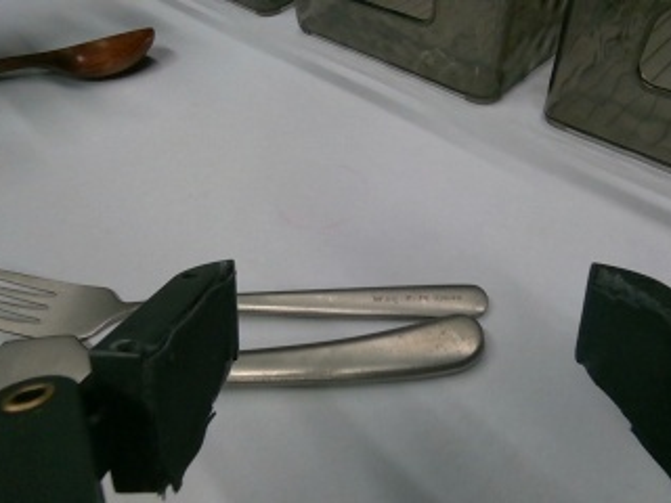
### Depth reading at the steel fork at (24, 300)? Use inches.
7.1 inches

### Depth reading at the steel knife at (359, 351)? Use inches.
5.6 inches

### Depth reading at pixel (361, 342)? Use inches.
5.6 inches

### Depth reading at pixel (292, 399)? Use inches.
5.5 inches

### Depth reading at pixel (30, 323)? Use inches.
6.8 inches

